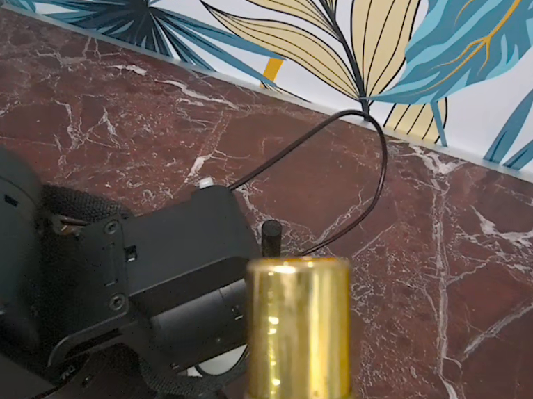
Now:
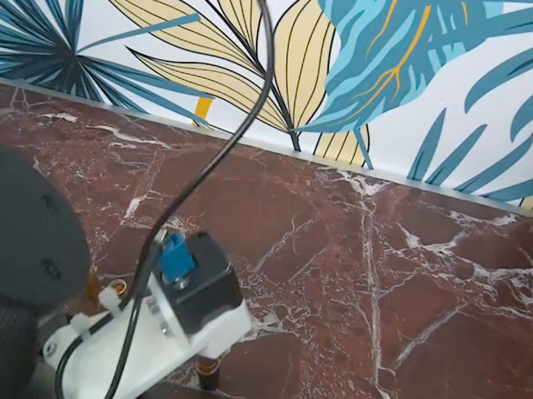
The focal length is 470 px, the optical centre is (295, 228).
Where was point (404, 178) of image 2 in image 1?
[481, 159]
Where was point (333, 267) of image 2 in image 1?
[400, 247]
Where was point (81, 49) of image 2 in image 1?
[154, 0]
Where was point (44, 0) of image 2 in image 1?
out of view
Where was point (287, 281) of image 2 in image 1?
[351, 256]
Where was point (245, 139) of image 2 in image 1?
[314, 104]
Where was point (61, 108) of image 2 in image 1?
[131, 60]
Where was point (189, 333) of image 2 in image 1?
moved
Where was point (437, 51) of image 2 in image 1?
out of view
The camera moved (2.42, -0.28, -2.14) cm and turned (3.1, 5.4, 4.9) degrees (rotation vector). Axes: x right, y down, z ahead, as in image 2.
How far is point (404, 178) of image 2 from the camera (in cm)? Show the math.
Same point in image 1: (481, 159)
Lens distortion: small
With the camera's turn undone = (481, 159) rotated by (-3.1, -5.4, -4.9) degrees = (425, 173)
Parallax in x = 425 − 404 = 21 px
Pixels from centre = 425 − 295 = 130 px
Depth = (focal length × move right − pixels from centre × move ahead) / parallax = (470 × 2.42 − 130 × (-2.14)) / 21 = (1137.4 − (-278.2)) / 21 = 1415.6 / 21 = 67.4 cm
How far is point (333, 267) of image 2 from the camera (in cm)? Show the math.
Same point in image 1: (400, 247)
Lens distortion: small
With the camera's turn undone = (400, 247) rotated by (-3.1, -5.4, -4.9) degrees = (357, 265)
Parallax in x = 357 − 333 = 24 px
Pixels from centre = 357 − 295 = 62 px
Depth = (focal length × move right − pixels from centre × move ahead) / parallax = (470 × 2.42 − 62 × (-2.14)) / 24 = (1137.4 − (-132.68)) / 24 = 1270.08 / 24 = 52.9 cm
